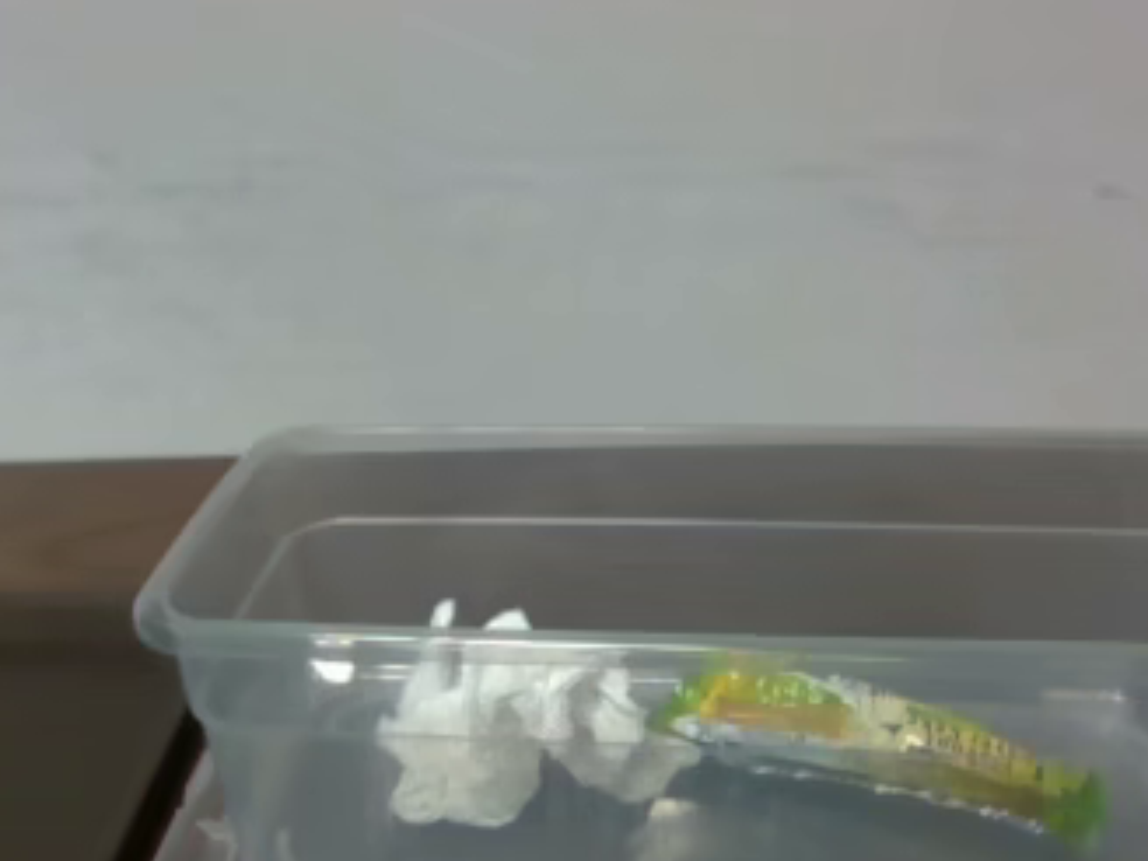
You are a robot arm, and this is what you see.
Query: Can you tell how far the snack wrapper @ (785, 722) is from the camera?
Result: I'd estimate 0.282 metres.
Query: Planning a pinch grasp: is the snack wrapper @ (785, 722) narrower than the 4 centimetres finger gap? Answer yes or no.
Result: Yes.
